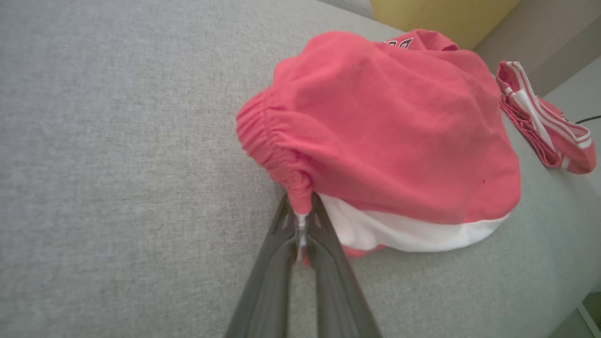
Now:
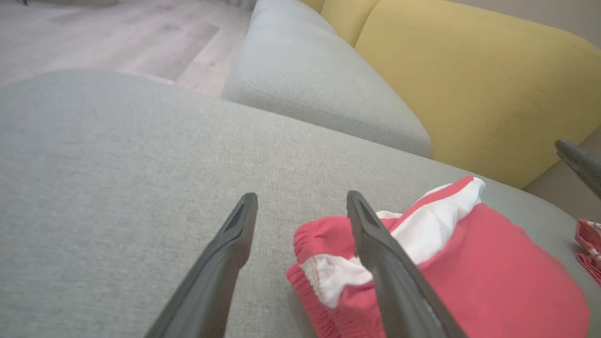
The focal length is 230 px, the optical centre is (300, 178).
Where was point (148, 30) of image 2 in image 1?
out of view
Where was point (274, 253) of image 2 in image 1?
[151, 63]
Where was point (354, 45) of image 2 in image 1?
out of view
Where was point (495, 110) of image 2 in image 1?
out of view
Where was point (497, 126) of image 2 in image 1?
out of view
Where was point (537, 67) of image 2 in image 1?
out of view
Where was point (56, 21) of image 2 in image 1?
out of view
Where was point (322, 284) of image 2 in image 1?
moved
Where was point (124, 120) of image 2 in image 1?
out of view
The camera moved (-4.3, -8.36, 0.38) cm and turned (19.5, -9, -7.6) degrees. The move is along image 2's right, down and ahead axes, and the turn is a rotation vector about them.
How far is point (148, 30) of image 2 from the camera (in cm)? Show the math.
Match in image 1: out of view, so can't triangulate
Depth ≈ 136.5 cm
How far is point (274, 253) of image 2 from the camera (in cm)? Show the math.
Match in image 1: (151, 63)
Lens distortion: small
With the camera's turn undone = (151, 63) rotated by (-19.5, 9, 7.6) degrees = (219, 141)
Parallax in y = 141 - 253 = -112 px
Pixels from centre = 141 - 178 = -37 px
Depth = (focal length × move down - pixels from centre × move ahead) / parallax = (230 × (-8.36) - (-37) × 0.38) / (-112) = (-1922.8 - (-14.06)) / (-112) = -1908.74 / (-112) = 17.0 cm
